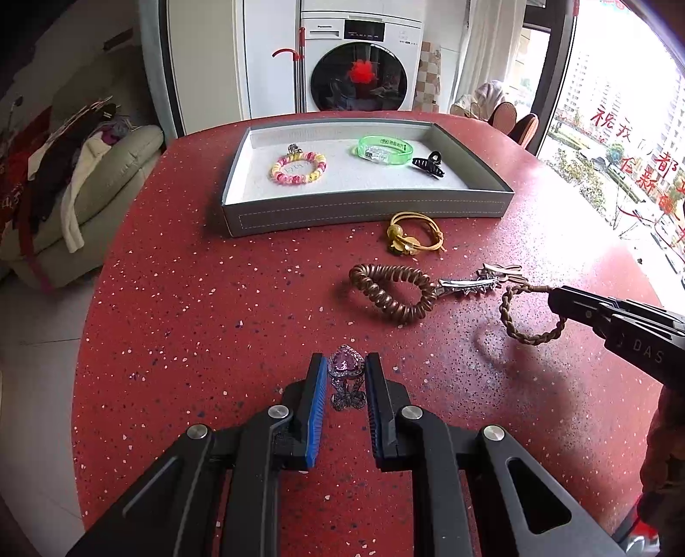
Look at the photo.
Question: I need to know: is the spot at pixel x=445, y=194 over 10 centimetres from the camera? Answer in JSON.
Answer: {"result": true}

